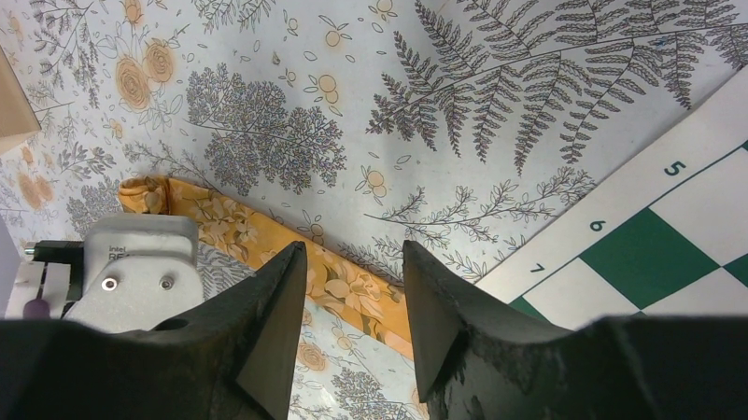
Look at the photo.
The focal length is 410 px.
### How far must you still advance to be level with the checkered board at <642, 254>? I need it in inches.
0.6 in

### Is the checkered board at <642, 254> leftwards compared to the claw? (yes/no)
No

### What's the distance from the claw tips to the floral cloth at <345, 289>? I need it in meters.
0.119 m

